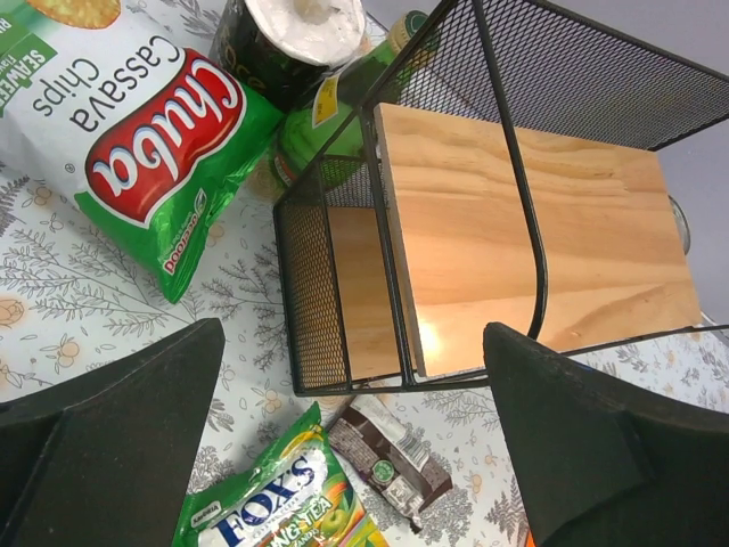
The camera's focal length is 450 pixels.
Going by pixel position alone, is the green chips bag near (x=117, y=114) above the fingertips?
Yes.
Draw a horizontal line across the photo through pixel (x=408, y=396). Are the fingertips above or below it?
Above.
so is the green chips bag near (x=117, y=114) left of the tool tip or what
Yes.
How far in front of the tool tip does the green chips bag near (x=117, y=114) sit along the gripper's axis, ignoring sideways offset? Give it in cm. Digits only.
15.8
